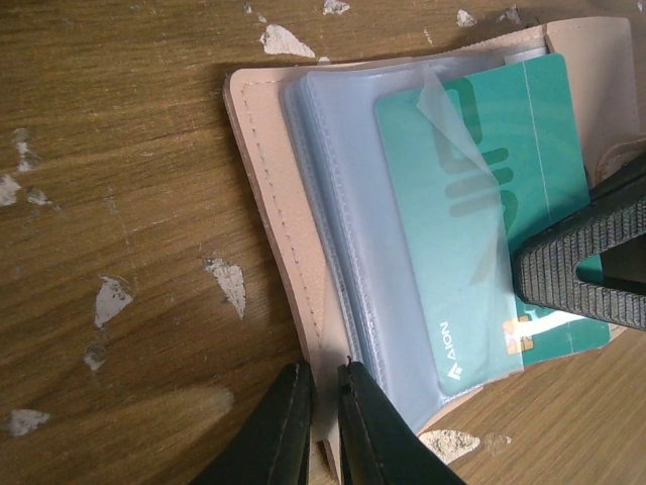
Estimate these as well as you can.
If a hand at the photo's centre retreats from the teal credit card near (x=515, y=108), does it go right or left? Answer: left
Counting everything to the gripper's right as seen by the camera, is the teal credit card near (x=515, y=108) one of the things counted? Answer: yes
